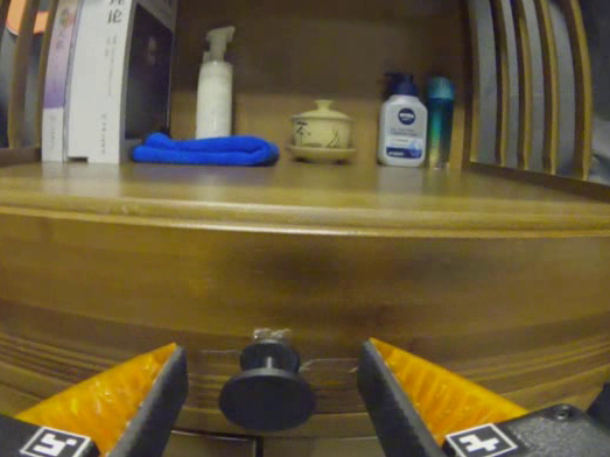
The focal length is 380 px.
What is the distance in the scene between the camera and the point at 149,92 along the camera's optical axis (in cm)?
37.8

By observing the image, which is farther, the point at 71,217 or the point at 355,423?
the point at 355,423

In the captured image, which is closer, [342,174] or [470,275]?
[470,275]

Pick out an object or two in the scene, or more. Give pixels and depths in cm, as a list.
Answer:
- knob (267, 387): 12.0 cm
- cabinet (277, 276): 15.3 cm

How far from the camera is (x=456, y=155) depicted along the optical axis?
0.50m

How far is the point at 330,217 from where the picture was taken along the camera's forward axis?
15.7cm

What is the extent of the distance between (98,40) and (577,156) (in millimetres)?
471

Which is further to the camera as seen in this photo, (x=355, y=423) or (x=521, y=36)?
(x=521, y=36)

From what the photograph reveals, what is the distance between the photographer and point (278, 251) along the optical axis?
151 millimetres

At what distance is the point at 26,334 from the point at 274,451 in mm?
157

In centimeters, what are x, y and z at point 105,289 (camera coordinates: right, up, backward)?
(-8.9, -3.3, -15.0)

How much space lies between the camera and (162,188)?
0.19m

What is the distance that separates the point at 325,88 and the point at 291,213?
0.38m

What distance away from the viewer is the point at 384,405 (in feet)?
0.37

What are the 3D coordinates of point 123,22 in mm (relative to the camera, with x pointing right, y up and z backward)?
(-174, 227, -279)

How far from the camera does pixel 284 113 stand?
1.562ft

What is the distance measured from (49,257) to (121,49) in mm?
262

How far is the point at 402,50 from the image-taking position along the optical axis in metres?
0.46
